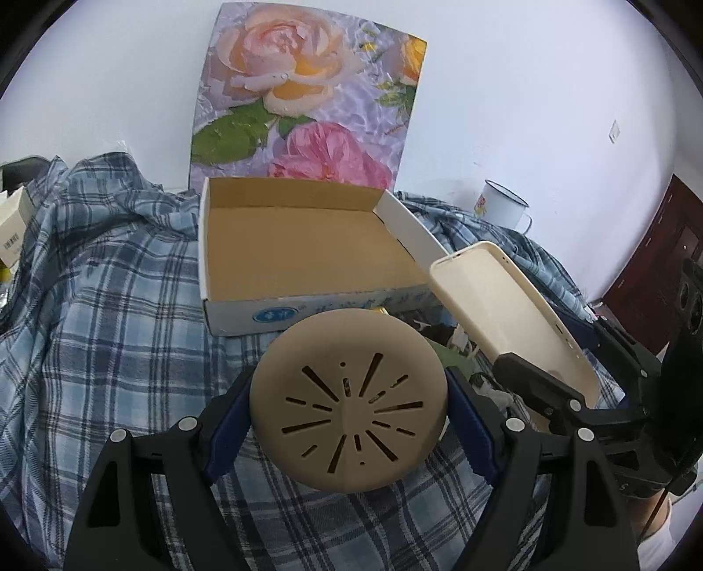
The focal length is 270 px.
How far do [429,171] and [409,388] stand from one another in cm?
48.8

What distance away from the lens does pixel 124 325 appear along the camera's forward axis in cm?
15.0

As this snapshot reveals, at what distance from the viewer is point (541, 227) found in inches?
28.90

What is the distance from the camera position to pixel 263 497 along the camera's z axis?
4.32 inches

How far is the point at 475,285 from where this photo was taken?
0.507 ft

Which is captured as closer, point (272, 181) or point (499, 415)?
point (499, 415)

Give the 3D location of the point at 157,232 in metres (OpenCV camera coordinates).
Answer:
(-0.202, -0.067, 0.222)

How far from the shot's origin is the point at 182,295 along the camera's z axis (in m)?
0.19

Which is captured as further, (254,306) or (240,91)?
(240,91)

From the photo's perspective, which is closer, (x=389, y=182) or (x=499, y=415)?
(x=499, y=415)

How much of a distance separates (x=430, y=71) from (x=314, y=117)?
9.08 inches

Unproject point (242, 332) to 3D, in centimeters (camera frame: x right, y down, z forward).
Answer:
(-7.5, 2.5, 17.3)

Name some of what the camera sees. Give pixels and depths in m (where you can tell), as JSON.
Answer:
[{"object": "open cardboard box", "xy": [308, 245], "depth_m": 0.272}, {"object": "blue plaid cloth", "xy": [110, 307]}, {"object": "phone case", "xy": [505, 303], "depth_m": 0.151}, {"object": "rose-print board", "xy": [308, 97], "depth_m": 0.270}]

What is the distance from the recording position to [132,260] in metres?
0.18

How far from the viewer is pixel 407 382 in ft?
0.30

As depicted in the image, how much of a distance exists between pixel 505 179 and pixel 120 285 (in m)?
0.74

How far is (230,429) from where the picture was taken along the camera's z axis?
0.244 ft

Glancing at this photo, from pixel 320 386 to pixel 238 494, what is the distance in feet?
0.30
